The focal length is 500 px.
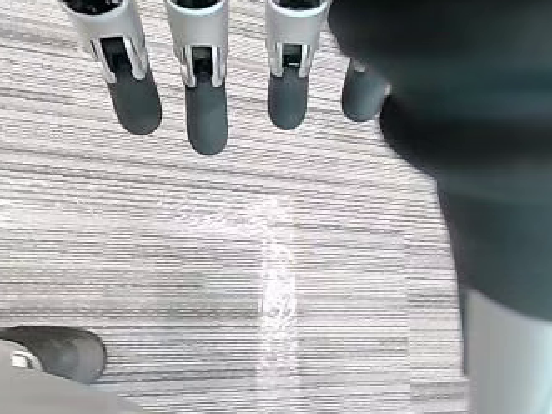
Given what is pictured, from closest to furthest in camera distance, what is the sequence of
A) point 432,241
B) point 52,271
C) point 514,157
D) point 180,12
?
point 514,157 → point 180,12 → point 52,271 → point 432,241

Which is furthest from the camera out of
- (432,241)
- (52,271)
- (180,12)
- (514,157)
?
(432,241)

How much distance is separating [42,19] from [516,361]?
57.8 centimetres

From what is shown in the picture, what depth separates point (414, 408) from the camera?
0.635 m

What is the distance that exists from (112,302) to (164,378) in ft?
0.313

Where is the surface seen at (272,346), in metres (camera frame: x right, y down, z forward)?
(-0.004, 0.158, 0.572)

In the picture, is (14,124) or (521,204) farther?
(14,124)

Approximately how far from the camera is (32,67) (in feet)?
1.678

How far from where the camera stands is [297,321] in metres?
0.588

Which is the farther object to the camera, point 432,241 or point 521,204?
point 432,241

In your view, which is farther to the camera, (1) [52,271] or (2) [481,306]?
(1) [52,271]

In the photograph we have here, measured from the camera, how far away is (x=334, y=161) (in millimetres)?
644

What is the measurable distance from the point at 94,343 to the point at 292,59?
1.397ft

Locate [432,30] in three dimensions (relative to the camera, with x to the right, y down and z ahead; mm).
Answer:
(15, -17, 49)

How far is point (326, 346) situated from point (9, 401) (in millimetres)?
447

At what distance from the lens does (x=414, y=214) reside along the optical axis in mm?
682

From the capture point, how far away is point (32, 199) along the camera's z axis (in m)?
0.493

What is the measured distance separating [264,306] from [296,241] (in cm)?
8.6

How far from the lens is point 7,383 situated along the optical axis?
21.8 cm

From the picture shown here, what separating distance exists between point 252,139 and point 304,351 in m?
0.256

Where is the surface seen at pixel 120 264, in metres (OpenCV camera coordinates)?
(-0.162, 0.060, 0.518)

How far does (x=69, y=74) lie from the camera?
52.5 centimetres

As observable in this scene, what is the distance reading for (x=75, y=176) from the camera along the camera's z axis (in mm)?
512
